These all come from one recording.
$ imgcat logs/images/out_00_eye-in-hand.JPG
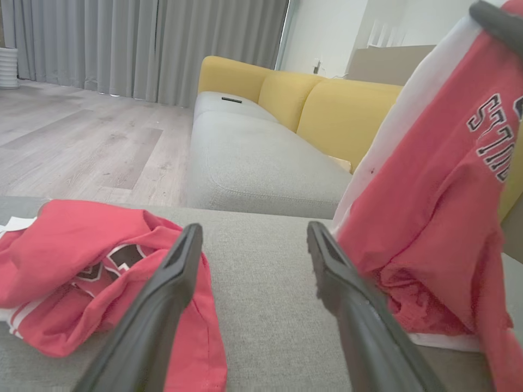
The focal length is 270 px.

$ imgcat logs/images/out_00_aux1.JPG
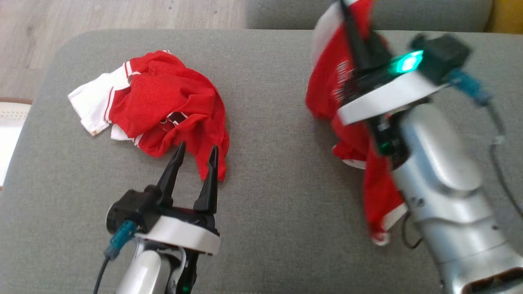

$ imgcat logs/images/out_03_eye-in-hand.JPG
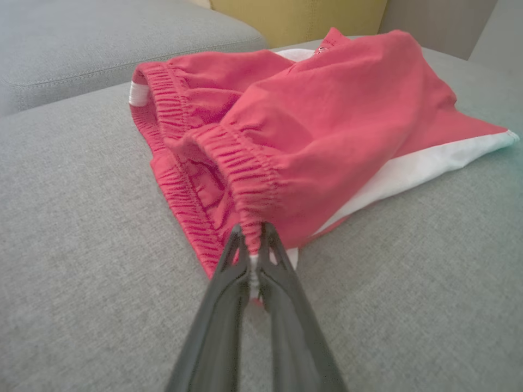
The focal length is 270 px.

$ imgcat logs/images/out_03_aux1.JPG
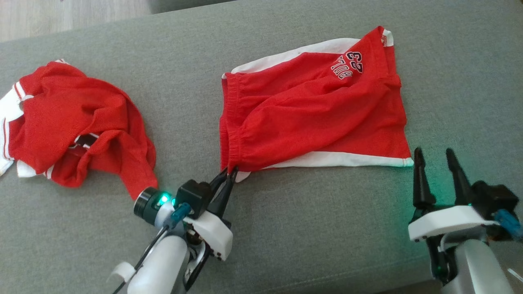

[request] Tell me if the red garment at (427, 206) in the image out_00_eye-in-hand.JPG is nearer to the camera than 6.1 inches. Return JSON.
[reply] {"answer": false}
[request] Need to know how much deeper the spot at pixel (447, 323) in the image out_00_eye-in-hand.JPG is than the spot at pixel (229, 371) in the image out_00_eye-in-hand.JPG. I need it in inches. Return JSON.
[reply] {"answer_in": 3.2}
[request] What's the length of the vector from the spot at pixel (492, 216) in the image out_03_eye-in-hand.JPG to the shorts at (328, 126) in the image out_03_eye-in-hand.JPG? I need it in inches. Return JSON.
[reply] {"answer_in": 4.9}
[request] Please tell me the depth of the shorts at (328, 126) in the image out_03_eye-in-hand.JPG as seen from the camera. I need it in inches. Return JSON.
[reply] {"answer_in": 6.5}
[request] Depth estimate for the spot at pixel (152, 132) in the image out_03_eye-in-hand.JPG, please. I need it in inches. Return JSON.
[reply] {"answer_in": 7.3}
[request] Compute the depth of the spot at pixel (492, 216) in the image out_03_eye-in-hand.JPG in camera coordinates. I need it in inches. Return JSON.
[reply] {"answer_in": 6.8}
